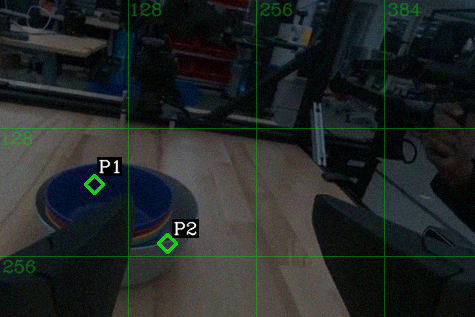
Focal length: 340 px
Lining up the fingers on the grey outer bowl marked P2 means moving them 1.4 in to the left and 4.6 in down.
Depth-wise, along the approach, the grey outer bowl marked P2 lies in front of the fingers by 5.9 in.
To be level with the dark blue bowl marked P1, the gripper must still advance 9.6 in.
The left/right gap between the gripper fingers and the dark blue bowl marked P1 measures 4.9 in to the left.
